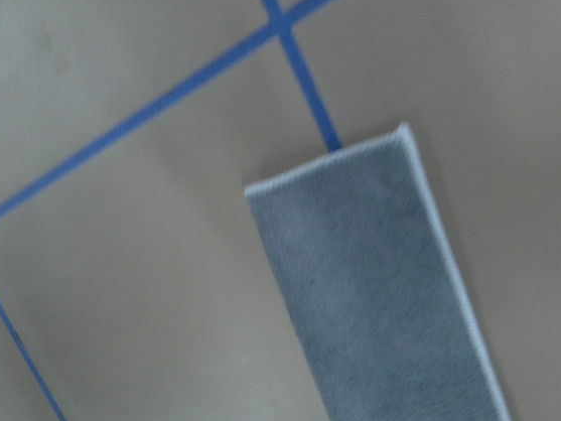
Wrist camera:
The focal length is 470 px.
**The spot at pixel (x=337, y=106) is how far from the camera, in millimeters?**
Approx. 292 millimeters.

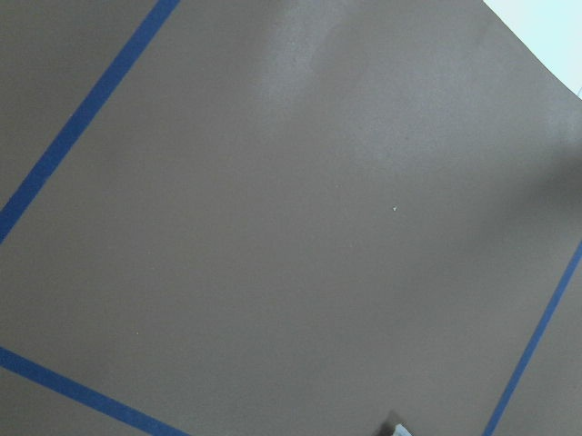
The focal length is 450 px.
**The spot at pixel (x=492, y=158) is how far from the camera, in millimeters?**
Approx. 373 millimeters.

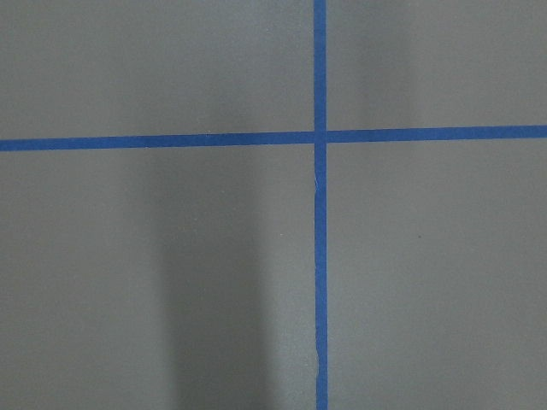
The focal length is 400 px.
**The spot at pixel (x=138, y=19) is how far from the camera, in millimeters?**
Approx. 340 millimeters.

